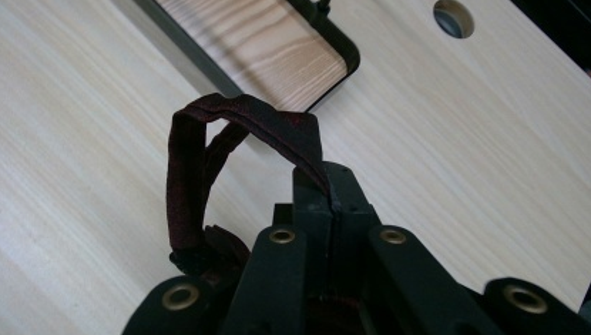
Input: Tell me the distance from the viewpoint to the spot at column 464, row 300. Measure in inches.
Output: The camera sees the spot at column 464, row 300 at a depth of 2.1 in.
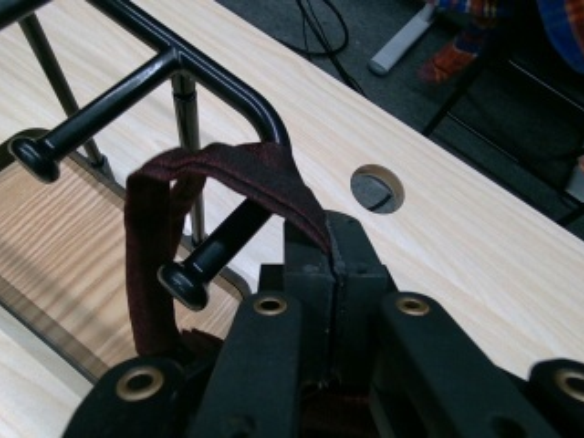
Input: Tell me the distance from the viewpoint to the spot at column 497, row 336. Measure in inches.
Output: The camera sees the spot at column 497, row 336 at a depth of 12.2 in.
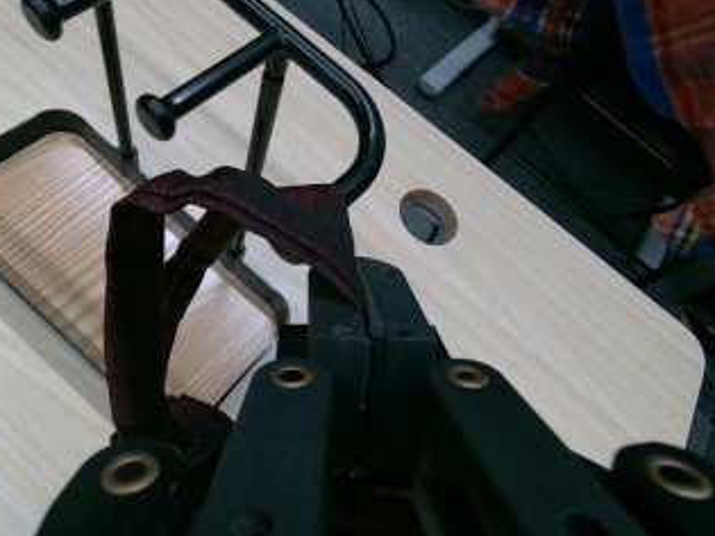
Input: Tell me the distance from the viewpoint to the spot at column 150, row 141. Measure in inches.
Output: The camera sees the spot at column 150, row 141 at a depth of 13.0 in.
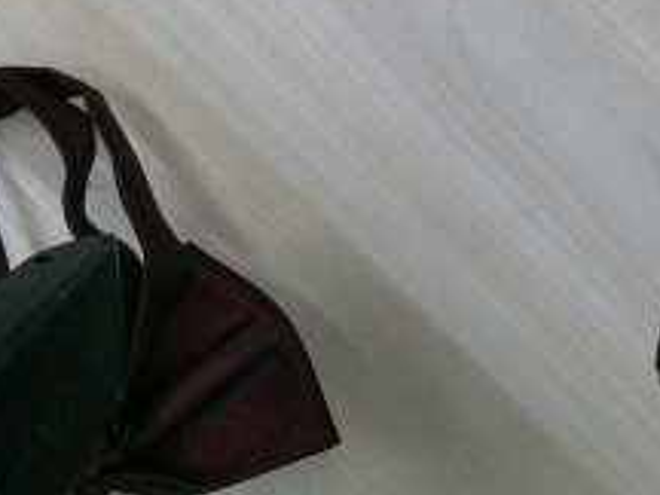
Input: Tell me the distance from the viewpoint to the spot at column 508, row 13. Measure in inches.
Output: The camera sees the spot at column 508, row 13 at a depth of 6.5 in.
